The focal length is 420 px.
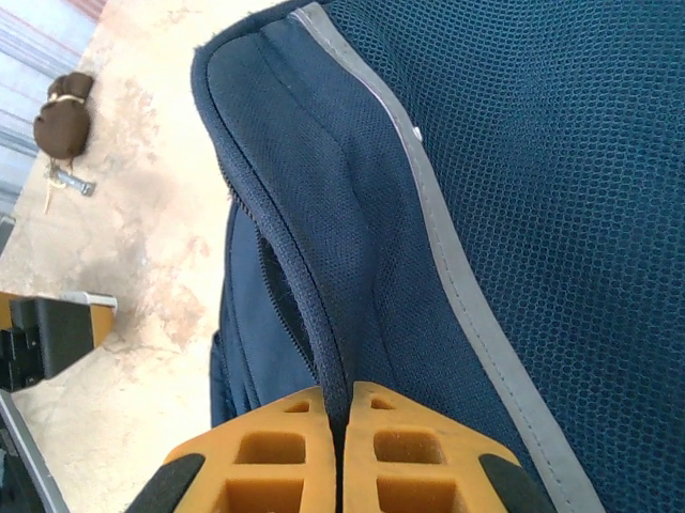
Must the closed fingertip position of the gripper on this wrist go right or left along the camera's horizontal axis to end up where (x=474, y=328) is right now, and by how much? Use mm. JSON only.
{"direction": "right", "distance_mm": 39}

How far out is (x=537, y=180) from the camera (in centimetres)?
13.4

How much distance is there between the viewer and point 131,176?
0.428 metres

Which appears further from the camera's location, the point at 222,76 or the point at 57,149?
the point at 57,149

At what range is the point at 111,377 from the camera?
0.366 metres

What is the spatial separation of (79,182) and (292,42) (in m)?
0.448

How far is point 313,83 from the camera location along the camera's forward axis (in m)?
0.131

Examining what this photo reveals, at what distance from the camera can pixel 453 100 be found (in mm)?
144

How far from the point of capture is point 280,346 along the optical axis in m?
0.156

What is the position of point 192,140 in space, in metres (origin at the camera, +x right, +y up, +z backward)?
(-0.140, 0.106, -0.382)

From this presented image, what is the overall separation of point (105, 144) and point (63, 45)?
0.652ft

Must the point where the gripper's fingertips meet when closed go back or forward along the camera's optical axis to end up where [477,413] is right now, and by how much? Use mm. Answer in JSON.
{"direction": "forward", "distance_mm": 27}

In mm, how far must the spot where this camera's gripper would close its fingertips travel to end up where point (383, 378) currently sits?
32

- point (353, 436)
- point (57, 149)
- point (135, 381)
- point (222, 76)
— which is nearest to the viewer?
point (353, 436)

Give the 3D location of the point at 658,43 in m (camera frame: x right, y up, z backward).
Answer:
(0.096, 0.065, -0.127)

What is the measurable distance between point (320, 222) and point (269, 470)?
2.36 inches

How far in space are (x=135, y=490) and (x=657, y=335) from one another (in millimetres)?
347

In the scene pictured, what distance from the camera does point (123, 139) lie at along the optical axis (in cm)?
45.3

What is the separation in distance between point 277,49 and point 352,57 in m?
0.025

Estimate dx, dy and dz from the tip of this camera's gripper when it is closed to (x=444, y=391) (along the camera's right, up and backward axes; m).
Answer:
(0.029, -0.005, -0.031)

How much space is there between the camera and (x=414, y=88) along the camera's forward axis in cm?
14.4

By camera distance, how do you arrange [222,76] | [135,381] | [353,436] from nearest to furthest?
[353,436], [222,76], [135,381]

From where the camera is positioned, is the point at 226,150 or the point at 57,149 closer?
the point at 226,150

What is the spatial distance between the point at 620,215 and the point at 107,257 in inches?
17.18

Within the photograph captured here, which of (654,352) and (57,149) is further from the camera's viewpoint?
(57,149)

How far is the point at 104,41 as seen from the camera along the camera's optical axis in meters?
0.538

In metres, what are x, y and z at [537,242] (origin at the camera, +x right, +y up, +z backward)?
(0.061, 0.004, -0.131)
